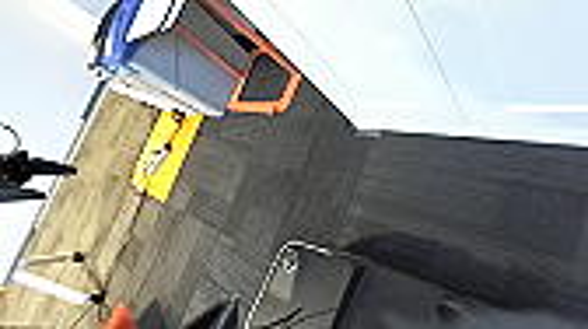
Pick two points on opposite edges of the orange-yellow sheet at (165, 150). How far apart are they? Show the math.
True span: about 49.7 cm
Edges: (147, 191), (177, 124)
Apparent span = sqrt((177 - 147)^2 + (191 - 124)^2) = 73 px
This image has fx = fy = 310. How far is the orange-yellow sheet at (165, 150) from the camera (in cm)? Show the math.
Distance = focal length * true span / apparent span = 310 * 49.7 / 73 = 211.1 cm
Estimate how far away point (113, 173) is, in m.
2.53
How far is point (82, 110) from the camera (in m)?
2.11
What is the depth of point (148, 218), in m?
1.90
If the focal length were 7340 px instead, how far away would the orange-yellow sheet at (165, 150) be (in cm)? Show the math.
Distance = focal length * true span / apparent span = 7340 * 49.7 / 73 = 4997.2 cm
